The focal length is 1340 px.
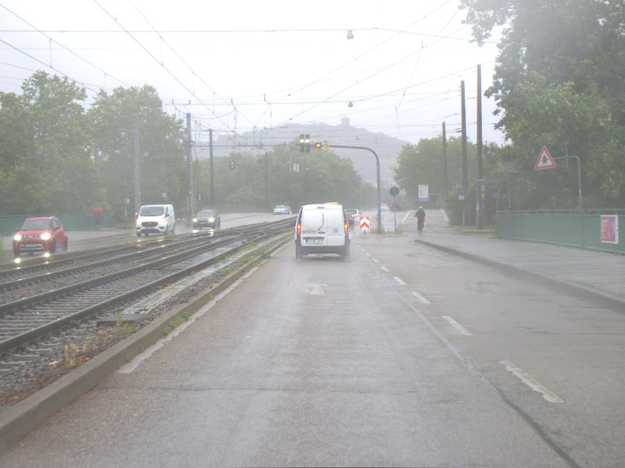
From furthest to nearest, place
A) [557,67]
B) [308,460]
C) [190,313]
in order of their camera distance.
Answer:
[557,67] → [190,313] → [308,460]

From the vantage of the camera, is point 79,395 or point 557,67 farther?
point 557,67

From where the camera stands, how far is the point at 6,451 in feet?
27.2

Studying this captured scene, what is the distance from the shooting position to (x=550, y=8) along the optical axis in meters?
64.2

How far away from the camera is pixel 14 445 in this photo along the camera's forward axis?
8.36 m

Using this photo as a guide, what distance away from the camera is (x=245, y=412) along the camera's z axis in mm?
10148

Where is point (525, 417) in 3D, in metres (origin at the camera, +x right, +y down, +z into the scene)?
(1.61, 1.37, 10.05)

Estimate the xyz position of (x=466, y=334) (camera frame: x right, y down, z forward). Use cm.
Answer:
(194, 126, 1677)

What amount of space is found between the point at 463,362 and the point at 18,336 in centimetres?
623

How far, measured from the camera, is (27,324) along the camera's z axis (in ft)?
61.8

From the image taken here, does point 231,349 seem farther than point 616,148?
No

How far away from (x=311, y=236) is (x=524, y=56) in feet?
108

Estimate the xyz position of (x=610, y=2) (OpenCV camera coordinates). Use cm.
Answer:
(1420, -1096, 6345)

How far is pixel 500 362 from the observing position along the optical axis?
44.9 ft

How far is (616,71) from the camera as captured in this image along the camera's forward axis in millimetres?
61759

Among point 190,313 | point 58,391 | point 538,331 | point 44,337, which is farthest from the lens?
point 190,313

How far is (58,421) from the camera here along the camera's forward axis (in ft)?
31.5

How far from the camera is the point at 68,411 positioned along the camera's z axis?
991cm

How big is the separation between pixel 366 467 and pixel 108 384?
4315 millimetres

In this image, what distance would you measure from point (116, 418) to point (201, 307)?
1014cm

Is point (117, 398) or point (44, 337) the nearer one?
point (117, 398)

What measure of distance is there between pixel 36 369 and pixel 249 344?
2920 mm

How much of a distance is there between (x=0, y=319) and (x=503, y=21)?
158 feet
